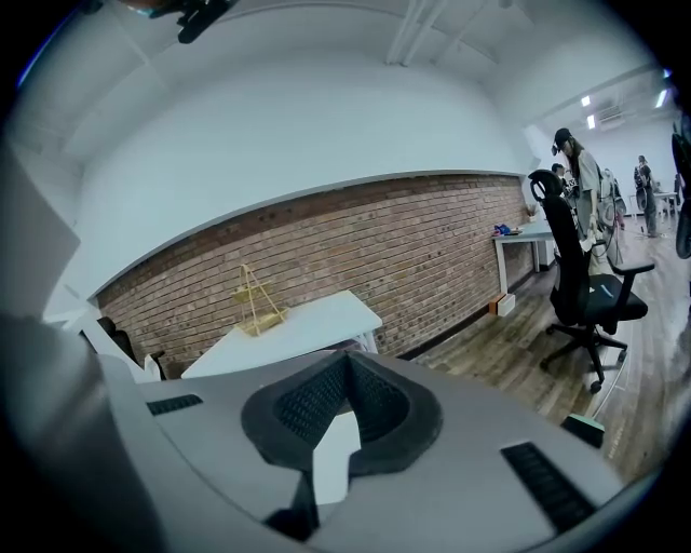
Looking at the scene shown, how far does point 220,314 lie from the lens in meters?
0.967

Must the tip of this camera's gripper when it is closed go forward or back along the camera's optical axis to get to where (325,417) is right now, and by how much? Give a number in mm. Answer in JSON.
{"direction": "back", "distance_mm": 30}

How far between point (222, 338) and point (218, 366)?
0.368 metres

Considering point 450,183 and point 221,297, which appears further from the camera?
point 450,183

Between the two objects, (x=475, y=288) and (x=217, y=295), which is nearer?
(x=217, y=295)

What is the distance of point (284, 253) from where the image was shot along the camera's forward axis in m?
1.033

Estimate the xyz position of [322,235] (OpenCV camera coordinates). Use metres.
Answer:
(-0.163, -0.240, 1.071)

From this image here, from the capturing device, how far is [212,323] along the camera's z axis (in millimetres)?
955

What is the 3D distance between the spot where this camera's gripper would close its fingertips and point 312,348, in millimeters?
440

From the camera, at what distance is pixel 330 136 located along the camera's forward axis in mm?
912

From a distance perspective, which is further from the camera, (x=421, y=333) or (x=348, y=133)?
(x=421, y=333)

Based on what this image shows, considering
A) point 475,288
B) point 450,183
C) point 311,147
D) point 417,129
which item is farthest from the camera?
point 475,288

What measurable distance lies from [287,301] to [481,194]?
2.079 m

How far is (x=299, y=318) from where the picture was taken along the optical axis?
801mm

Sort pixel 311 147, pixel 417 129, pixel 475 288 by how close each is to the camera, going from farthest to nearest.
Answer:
1. pixel 475 288
2. pixel 417 129
3. pixel 311 147

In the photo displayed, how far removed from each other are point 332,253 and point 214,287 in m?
0.865

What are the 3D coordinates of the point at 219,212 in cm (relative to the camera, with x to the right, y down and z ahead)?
(-77.7, -36.5, 82.2)

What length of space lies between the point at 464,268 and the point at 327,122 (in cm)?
163.3

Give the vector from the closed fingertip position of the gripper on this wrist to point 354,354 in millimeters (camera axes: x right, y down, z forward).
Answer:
(12, 2, -6)

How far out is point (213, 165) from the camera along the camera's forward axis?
78.2 centimetres

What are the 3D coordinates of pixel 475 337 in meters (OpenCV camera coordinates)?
(1.140, 0.582, 1.170)

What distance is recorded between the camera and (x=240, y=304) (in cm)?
99.1

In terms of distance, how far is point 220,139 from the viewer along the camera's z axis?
30.28 inches

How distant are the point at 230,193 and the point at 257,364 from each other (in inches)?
38.04

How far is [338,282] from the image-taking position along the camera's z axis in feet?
3.627

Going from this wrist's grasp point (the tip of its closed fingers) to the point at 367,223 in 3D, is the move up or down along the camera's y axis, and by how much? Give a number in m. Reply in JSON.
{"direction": "up", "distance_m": 0.398}

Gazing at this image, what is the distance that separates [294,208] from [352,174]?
44.4cm
